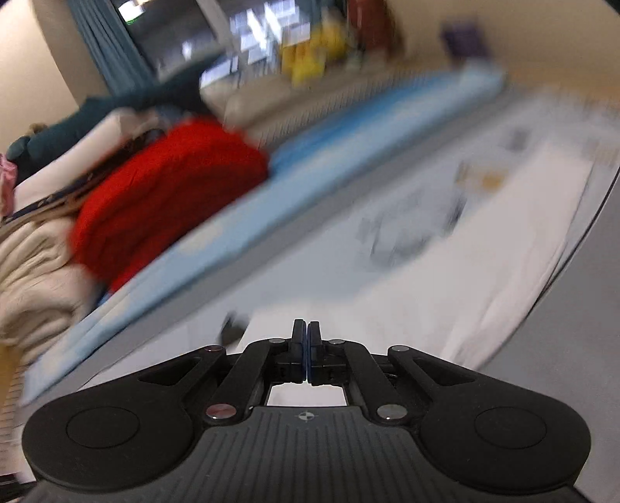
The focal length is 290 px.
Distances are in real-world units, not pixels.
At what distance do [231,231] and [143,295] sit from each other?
0.793 feet

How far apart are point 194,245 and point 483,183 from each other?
571 mm

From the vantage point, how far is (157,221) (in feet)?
2.132

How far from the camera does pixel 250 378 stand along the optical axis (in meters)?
0.073

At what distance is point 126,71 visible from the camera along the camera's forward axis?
3.883 ft

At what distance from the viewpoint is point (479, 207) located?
0.339m

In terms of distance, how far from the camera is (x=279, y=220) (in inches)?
21.68

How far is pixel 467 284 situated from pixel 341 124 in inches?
27.93

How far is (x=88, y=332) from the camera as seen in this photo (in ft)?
1.804

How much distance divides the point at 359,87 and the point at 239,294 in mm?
1133

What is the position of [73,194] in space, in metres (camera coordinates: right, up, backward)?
(-0.660, 0.187, -0.607)

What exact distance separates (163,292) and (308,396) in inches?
16.03

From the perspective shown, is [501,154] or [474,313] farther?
[501,154]

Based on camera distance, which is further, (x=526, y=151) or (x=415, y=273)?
(x=526, y=151)

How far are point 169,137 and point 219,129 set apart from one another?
0.451 feet

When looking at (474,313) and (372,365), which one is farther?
(474,313)

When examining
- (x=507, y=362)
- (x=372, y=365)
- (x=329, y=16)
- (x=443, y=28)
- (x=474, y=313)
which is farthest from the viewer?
(x=329, y=16)

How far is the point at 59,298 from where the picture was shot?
573 millimetres

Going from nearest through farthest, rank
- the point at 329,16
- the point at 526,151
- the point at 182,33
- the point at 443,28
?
1. the point at 526,151
2. the point at 443,28
3. the point at 329,16
4. the point at 182,33

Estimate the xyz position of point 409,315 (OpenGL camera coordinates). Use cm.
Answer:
(10.3, -5.7, -27.9)

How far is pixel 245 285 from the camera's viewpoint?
44.6cm

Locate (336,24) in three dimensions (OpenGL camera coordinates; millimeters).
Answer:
(174, 1380, -1275)

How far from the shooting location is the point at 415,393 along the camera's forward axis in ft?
0.224
